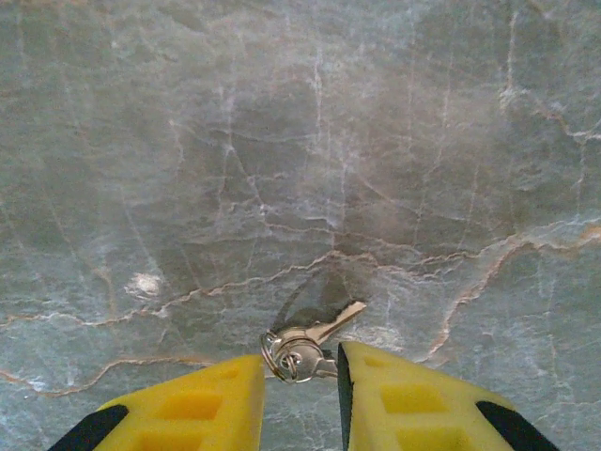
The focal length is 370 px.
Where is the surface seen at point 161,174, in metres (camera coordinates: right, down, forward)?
(-0.033, -0.013, 0.091)

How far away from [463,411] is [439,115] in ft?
0.23

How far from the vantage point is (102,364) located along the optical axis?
101mm

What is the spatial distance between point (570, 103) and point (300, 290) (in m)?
0.09

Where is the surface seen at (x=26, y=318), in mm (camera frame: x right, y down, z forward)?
(-70, 24, 96)

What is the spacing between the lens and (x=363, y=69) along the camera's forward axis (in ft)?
0.30

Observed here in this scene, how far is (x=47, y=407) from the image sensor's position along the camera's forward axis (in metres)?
0.10

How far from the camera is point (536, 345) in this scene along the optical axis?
116 mm

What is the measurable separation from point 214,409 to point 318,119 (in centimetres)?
6.9

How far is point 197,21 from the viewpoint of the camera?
0.08m

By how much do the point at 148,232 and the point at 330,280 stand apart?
50 mm

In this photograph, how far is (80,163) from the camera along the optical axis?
8.8 cm

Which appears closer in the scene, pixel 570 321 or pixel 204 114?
pixel 204 114

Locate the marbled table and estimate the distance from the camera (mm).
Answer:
(282,141), 92 mm

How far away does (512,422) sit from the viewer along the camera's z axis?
0.189 ft

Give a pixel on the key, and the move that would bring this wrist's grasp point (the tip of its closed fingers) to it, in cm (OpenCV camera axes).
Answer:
[323, 330], offset (0.7, -0.5, 1.2)

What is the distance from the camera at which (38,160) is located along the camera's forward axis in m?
0.09

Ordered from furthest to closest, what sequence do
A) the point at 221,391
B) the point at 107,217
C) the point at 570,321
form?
1. the point at 570,321
2. the point at 107,217
3. the point at 221,391

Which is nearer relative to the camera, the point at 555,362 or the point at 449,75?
the point at 449,75
